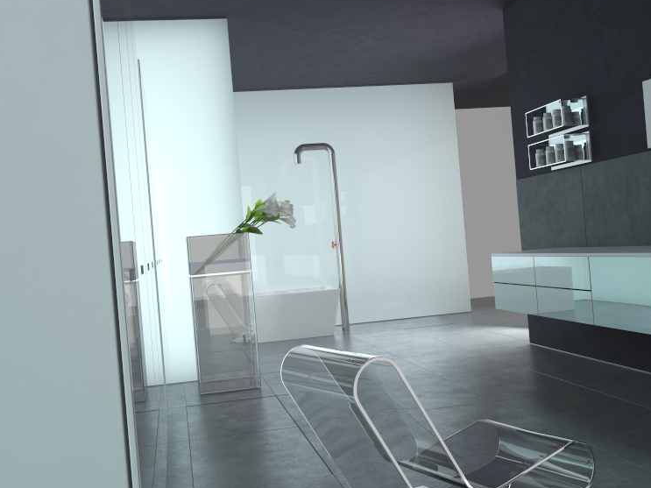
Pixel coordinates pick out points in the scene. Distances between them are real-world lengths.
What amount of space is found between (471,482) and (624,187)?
4.13 metres

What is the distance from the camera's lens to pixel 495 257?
7.71 metres

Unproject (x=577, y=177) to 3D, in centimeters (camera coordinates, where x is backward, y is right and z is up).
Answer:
(-744, 242, 64)

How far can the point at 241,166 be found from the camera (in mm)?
12035

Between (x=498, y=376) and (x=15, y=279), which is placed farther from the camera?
(x=498, y=376)

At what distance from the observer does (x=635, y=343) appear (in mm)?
6758

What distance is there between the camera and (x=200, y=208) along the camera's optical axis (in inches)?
319

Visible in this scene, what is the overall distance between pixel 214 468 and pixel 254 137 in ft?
25.9

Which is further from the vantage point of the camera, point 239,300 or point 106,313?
point 239,300

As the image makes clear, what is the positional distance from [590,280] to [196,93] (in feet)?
14.5

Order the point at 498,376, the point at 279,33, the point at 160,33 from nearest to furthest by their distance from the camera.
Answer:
the point at 498,376 < the point at 160,33 < the point at 279,33

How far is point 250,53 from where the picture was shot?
32.2ft

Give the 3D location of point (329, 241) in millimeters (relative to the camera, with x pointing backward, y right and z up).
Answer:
(-12281, 55, 42)

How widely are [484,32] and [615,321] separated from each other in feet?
16.9

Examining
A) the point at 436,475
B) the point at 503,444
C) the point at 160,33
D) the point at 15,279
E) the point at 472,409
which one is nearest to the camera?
the point at 15,279

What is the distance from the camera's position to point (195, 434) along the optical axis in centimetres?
572

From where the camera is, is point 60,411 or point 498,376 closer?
point 60,411

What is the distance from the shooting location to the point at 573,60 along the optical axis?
7.38 meters

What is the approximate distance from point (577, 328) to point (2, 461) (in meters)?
6.89

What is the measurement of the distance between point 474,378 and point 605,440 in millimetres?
2302

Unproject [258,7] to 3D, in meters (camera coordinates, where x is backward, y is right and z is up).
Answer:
(-7.95, -0.68, 2.42)

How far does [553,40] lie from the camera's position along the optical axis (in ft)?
25.4

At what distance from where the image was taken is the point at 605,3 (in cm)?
678
